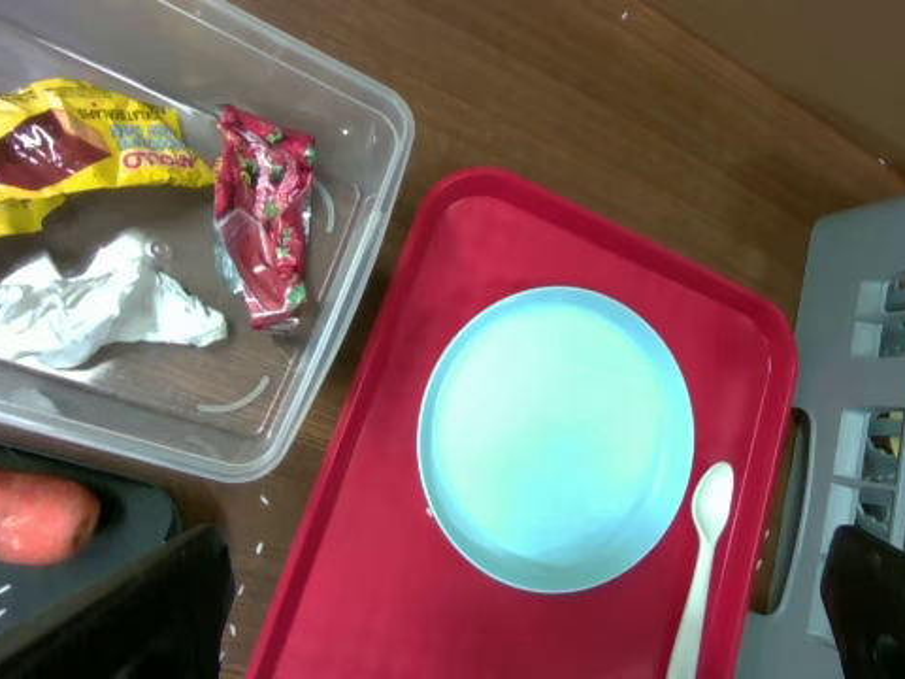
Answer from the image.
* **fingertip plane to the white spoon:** 265 millimetres
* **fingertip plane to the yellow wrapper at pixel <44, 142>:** 207 millimetres
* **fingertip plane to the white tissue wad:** 206 millimetres
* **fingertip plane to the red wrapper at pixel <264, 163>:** 267 millimetres
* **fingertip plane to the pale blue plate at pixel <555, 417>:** 261 millimetres
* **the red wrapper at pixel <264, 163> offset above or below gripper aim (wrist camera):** Up 14 millimetres
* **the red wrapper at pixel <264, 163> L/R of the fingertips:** Left
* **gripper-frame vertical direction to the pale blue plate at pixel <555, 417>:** Down
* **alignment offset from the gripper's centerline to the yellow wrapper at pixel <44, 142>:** Left 215 millimetres, up 33 millimetres
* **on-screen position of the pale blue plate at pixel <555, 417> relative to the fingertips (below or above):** Above
